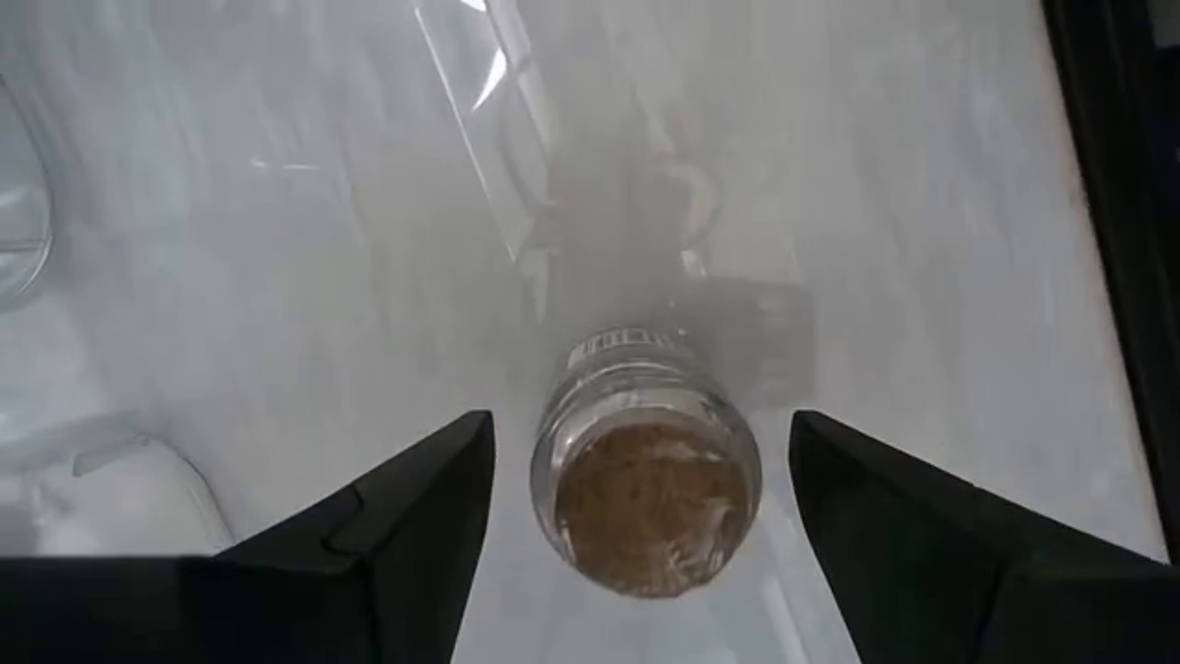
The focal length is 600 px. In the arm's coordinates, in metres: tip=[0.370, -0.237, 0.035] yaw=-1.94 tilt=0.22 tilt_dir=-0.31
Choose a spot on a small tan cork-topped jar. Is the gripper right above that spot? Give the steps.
Small tan cork-topped jar: pixel (646, 458)
Going straight down, the gripper lands at: (648, 441)
Offset right in the picture ≈ -0.002 m
Offset up in the picture ≈ 0.002 m
Picture right, in the arm's axes = (cos(yaw), sin(yaw)) = (cos(-1.94), sin(-1.94)) = (-0.361, -0.933)
Picture up, in the arm's axes = (-sin(yaw), cos(yaw)) = (0.933, -0.361)
Move = offset right × picture right + offset up × picture up = -0.002 × (-0.361, -0.933) + 0.002 × (0.933, -0.361) = (0.003, 0.001) m
Goal = tip + move = (0.370, -0.237) + (0.003, 0.001) = (0.373, -0.236) m
Length of the move = √(0.003² + 0.001²) = 0.003 m
Lined up (within 0.02 m)? 0.003 < 0.02, so yes
